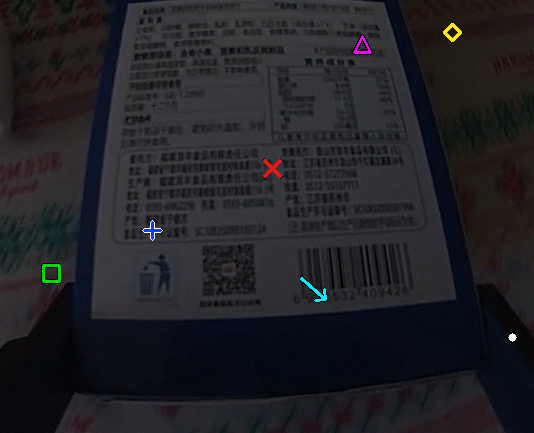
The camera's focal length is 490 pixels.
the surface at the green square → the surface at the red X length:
84 mm
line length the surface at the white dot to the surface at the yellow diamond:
149 mm
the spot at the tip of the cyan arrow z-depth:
115 mm
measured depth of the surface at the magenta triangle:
144 mm
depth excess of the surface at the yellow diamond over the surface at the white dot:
99 mm
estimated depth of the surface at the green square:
151 mm
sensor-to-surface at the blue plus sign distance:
118 mm
